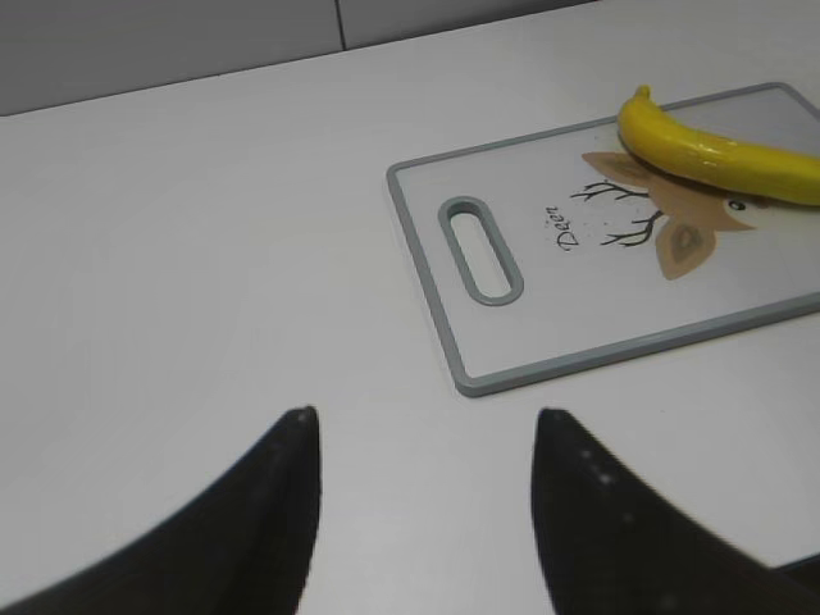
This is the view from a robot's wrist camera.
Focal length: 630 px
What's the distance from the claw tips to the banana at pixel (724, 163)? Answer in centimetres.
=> 41.2 centimeters
